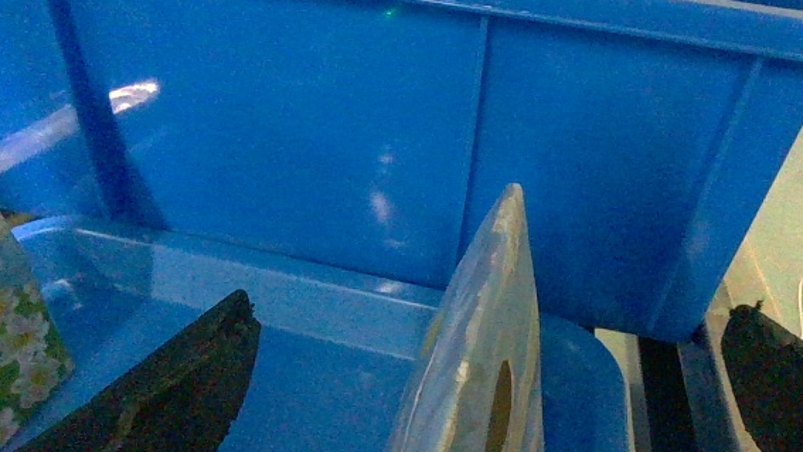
Q1. Starting from the current fingertip position, how should the arm move in the gripper frame to reach the flower gift bag (cm)? Digits only. Count right and down and forward as positive.
A1. -18.5, +11.5, +8.7

